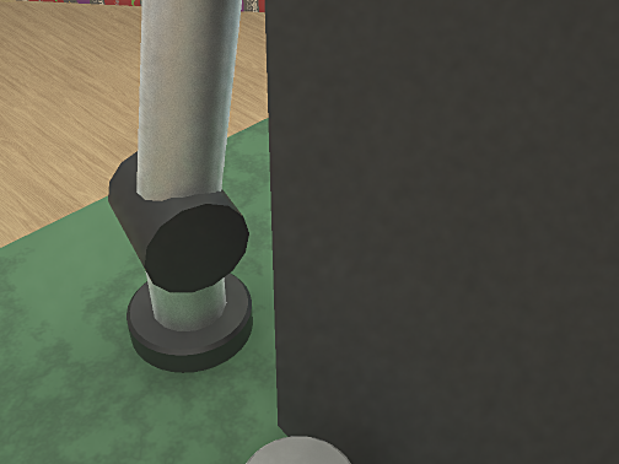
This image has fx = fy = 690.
<question>Looking at this photo, what's the depth of the point at (236, 259)? No need to be exact. Tell me briefly.</question>
<answer>Roughly 64 centimeters from the viewpoint.</answer>
<question>Looking at this photo, what's the depth of the point at (295, 305)? No need to be exact. Tell me briefly.</question>
<answer>Roughly 52 centimeters from the viewpoint.</answer>
<question>Looking at this photo, what's the depth of the point at (218, 247)? No need to be exact. Tell me briefly.</question>
<answer>Roughly 62 centimeters from the viewpoint.</answer>
<question>Looking at this photo, what's the depth of the point at (73, 215)? No need to be exact. Tell me briefly.</question>
<answer>Roughly 89 centimeters from the viewpoint.</answer>
<question>Looking at this photo, what's the depth of the point at (193, 346)? No need to be exact. Tell me briefly.</question>
<answer>Roughly 68 centimeters from the viewpoint.</answer>
